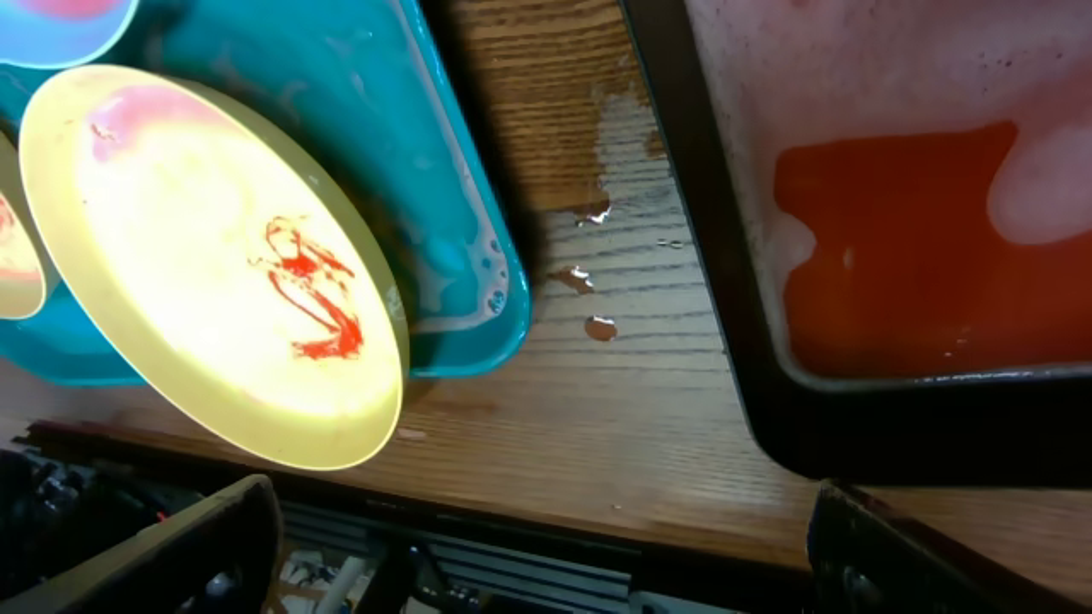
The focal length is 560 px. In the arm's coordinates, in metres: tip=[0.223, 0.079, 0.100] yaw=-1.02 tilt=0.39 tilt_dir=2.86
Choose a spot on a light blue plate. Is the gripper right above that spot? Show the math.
Light blue plate: pixel (328, 62)
Spot straight below the gripper: (644, 204)
Offset right in the picture ≈ -0.106 m
Offset up in the picture ≈ 0.036 m
Picture right, in the arm's axes = (cos(yaw), sin(yaw)) = (cos(-1.02), sin(-1.02)) = (0.523, -0.852)
Picture up, in the arm's axes = (-sin(yaw), cos(yaw)) = (0.852, 0.523)
Move = offset right × picture right + offset up × picture up = -0.106 × (0.523, -0.852) + 0.036 × (0.852, 0.523) = (-0.025, 0.109) m
Target = tip + move = (0.223, 0.079) + (-0.025, 0.109) = (0.198, 0.188) m
Length of the move = √((-0.025)² + 0.109²) = 0.112 m
Lined up (within 0.02 m)? 0.112 ≥ 0.02, so no
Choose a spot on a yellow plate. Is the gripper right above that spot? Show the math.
Yellow plate: pixel (210, 241)
Spot straight below the gripper: (644, 204)
Offset right in the picture ≈ -0.178 m
Offset up in the picture ≈ -0.040 m
Picture right, in the arm's axes = (cos(yaw), sin(yaw)) = (cos(-1.02), sin(-1.02)) = (0.523, -0.852)
Picture up, in the arm's axes = (-sin(yaw), cos(yaw)) = (0.852, 0.523)
Move = offset right × picture right + offset up × picture up = -0.178 × (0.523, -0.852) + (-0.040) × (0.852, 0.523) = (-0.127, 0.131) m
Target = tip + move = (0.223, 0.079) + (-0.127, 0.131) = (0.096, 0.210) m
Length of the move = √((-0.127)² + 0.131²) = 0.182 m
Lined up (within 0.02 m)? 0.182 ≥ 0.02, so no
